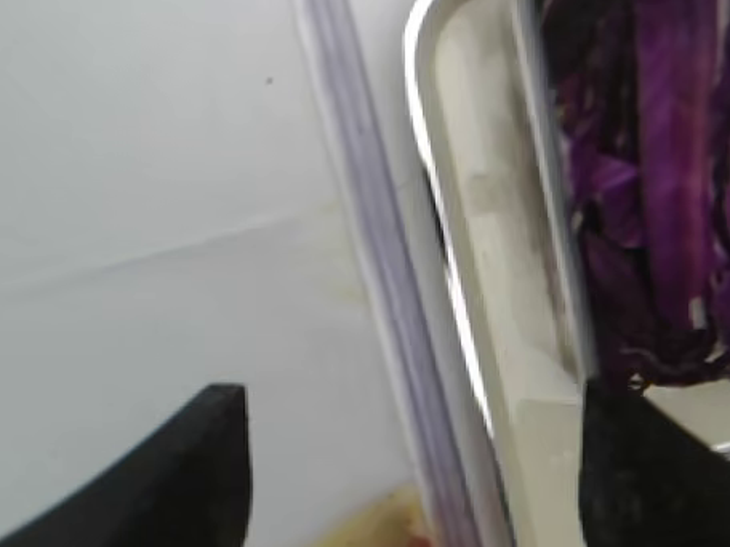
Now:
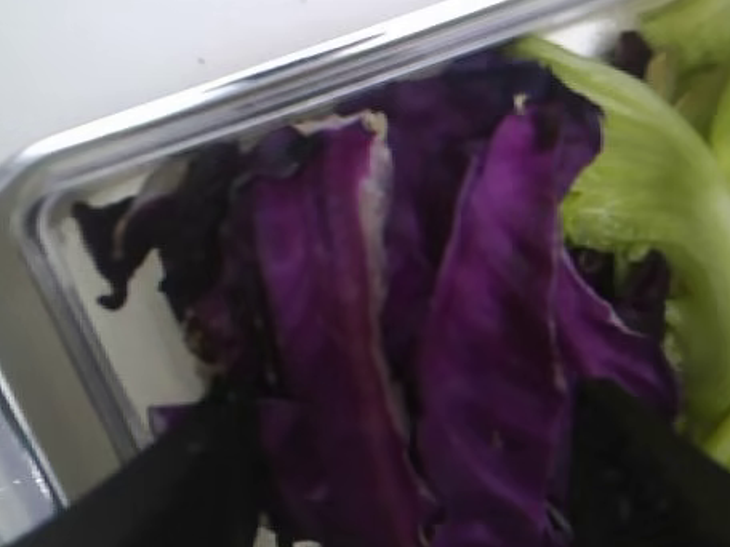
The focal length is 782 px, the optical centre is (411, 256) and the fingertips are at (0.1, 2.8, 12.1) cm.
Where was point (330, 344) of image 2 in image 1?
[674, 114]
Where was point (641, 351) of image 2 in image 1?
out of view
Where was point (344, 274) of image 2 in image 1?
[702, 56]
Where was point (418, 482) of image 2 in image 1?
[714, 238]
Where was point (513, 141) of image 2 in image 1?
out of view
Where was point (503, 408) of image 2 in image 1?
out of view
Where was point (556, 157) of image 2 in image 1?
out of view
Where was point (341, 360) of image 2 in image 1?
[680, 128]
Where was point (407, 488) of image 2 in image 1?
[707, 240]
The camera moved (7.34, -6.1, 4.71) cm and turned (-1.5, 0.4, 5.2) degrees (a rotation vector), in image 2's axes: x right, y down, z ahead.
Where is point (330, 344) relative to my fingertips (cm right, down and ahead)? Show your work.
In image 1: (674, 114)
Lens distortion: small
Corrected for the turn = (674, 114) rotated by (1.5, -0.4, -5.2) degrees = (654, 70)
Parallax in x = 654 - 330 = 324 px
Pixels from centre = 654 - 411 = 243 px
Depth = (focal length * move right - pixels from centre * move ahead) / parallax = (782 * 7.34 - 243 * 4.71) / 324 = (5739.88 - 1144.53) / 324 = 4595.35 / 324 = 14.2 cm
Right of the camera = (x - centre x) * depth / focal length = (330 - 411) * 14.2 / 782 = -1.5 cm
Down from the camera = (y - centre y) * depth / focal length = (344 - 256) * 14.2 / 782 = 1.6 cm
Offset = (right, down, depth) - fingertips = (-1.5, 1.6, 14.2) - (0.1, 2.8, 12.1) = (-1.6, -1.2, 2.1) cm
Is that point where the fingertips would close? no
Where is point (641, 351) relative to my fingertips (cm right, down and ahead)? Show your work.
In image 1: out of view, so can't triangulate
Depth by eye ~ 15.1 cm
Right of the camera = (x - centre x) * depth / focal length = (641 - 411) * 15.1 / 782 = 4.4 cm
Down from the camera = (y - centre y) * depth / focal length = (351 - 256) * 15.1 / 782 = 1.8 cm
Offset = (right, down, depth) - fingertips = (4.4, 1.8, 15.1) - (0.1, 2.8, 12.1) = (4.3, -1.0, 3.0) cm
Is that point where the fingertips would close? no
